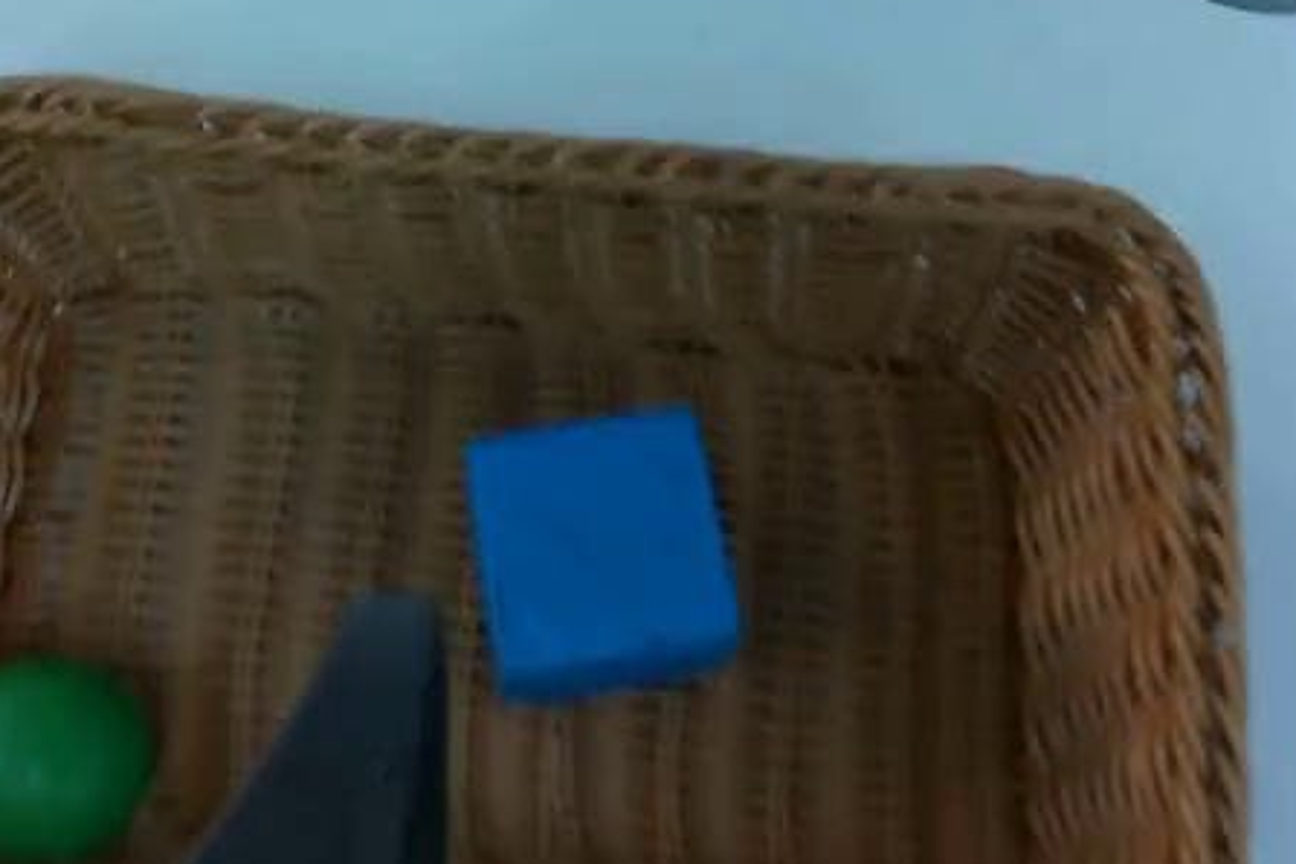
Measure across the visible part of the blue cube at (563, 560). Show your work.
Real size ~ 5.1 cm
Edge pixels: (478, 575), (721, 535)
Size in pixels = sqrt((721 - 478)**2 + (575 - 535)**2) = 246 px
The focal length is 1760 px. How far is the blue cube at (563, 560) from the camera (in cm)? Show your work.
Depth = focal length * real size / size in pixels = 1760 * 5.1 / 246 = 36.5 cm
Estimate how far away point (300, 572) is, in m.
0.423
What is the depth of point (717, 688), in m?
0.407
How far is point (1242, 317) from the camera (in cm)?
45.5
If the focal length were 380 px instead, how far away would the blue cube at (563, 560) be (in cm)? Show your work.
Depth = focal length * real size / size in pixels = 380 * 5.1 / 246 = 7.9 cm
